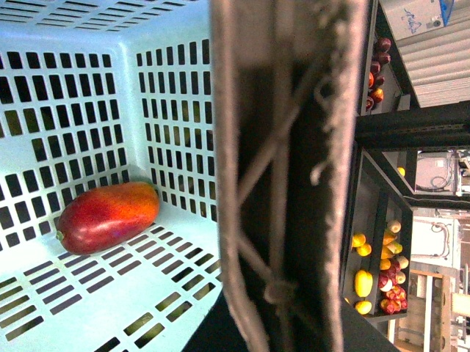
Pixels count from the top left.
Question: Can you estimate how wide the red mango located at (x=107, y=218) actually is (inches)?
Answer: It's about 2.4 inches across.

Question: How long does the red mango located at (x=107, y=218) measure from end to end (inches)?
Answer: Around 4.1 inches long.

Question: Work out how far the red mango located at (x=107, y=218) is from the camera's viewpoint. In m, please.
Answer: About 0.281 meters.

